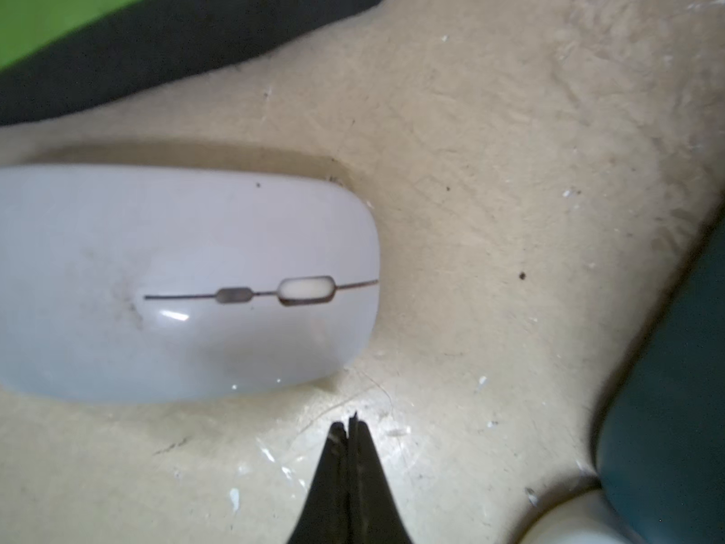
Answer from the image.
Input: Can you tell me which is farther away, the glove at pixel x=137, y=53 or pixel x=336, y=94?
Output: pixel x=336, y=94
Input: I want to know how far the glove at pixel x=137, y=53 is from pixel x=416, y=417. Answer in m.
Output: about 0.137m
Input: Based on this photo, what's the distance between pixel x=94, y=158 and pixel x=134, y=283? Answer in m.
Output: about 0.042m
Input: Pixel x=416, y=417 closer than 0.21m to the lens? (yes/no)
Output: yes
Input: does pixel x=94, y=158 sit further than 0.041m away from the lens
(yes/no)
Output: yes
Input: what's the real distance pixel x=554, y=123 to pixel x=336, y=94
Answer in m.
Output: about 0.082m
